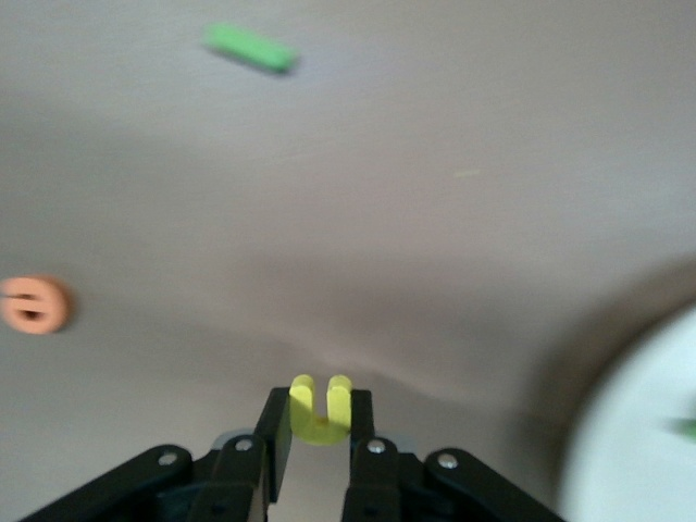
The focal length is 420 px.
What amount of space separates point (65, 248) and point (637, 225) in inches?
9.78

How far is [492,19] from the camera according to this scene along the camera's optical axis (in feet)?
0.54

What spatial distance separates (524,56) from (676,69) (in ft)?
0.20

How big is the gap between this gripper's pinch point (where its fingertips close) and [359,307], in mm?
49

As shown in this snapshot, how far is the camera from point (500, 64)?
0.17m

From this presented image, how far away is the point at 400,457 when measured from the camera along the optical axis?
4.68 inches

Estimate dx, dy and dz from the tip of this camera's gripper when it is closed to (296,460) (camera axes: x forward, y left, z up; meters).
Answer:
(0.038, 0.015, -0.036)

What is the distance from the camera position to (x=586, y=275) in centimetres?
18.3

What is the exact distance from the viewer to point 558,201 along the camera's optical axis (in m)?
0.18

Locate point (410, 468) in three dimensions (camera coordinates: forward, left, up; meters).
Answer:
(0.115, -0.016, -0.056)

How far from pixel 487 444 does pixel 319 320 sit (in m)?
0.10

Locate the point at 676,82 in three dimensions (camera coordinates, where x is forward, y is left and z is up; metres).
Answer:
(0.168, -0.131, 0.073)

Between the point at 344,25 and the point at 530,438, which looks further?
the point at 530,438

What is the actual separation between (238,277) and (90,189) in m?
0.07

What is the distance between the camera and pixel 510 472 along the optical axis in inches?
7.91

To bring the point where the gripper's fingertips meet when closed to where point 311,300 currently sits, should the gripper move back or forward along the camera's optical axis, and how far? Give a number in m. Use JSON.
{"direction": "forward", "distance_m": 0.023}

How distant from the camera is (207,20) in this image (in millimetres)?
165

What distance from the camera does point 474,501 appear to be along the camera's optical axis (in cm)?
9.5

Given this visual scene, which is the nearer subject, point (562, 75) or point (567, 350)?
point (562, 75)

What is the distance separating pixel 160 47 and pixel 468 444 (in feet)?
0.72

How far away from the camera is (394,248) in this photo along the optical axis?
0.18 meters

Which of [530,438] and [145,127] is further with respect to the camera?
[530,438]

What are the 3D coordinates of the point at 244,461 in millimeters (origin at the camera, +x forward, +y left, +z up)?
(111, 28, -53)

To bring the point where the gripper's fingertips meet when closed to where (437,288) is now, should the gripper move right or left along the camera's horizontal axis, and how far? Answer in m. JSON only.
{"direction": "right", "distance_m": 0.049}

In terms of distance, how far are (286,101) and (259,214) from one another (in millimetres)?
48
